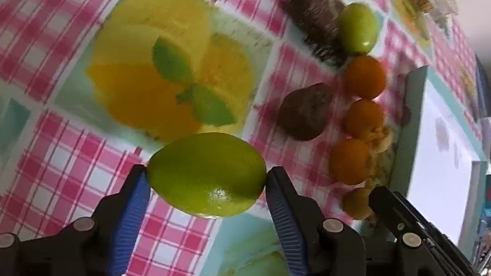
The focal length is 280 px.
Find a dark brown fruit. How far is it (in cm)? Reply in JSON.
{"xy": [304, 108], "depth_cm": 16.6}
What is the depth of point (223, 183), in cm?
10.2
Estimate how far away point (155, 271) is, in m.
0.14
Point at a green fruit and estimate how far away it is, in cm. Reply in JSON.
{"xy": [206, 174], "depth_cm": 10.2}
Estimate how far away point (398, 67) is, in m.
0.26
